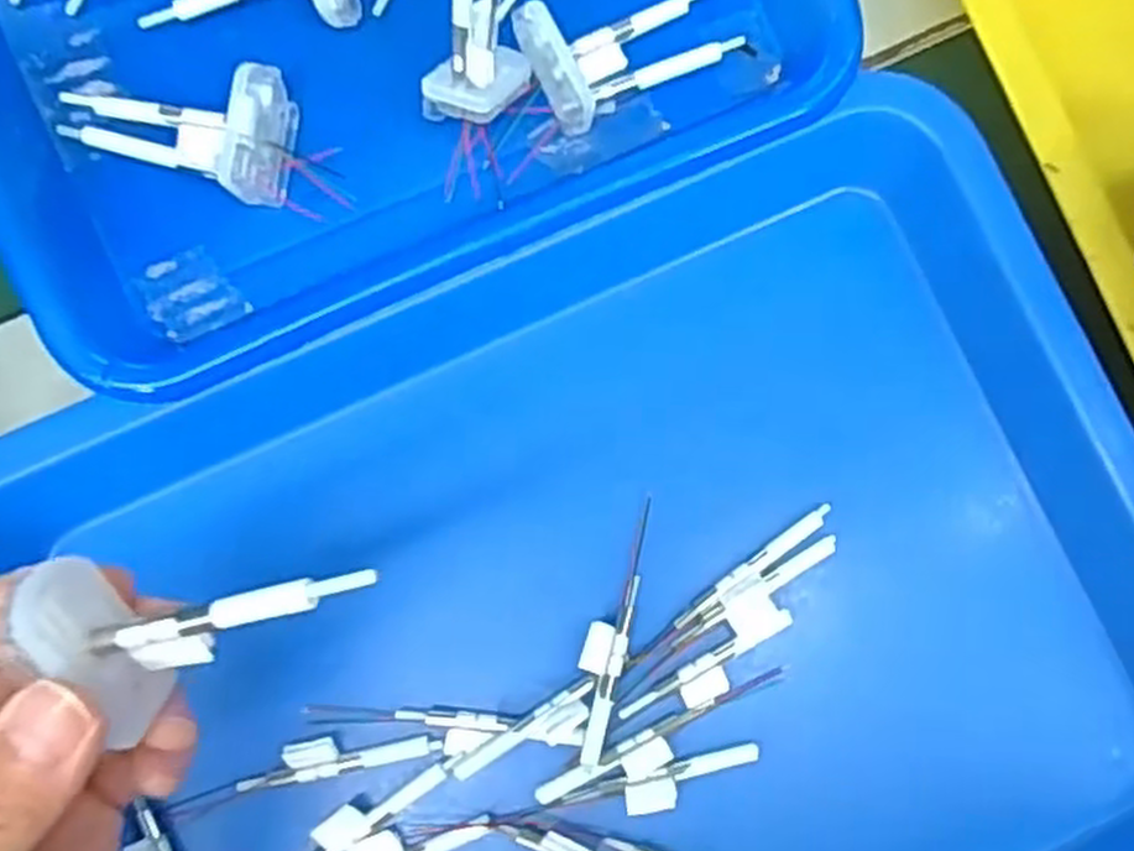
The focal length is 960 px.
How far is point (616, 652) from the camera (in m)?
0.286
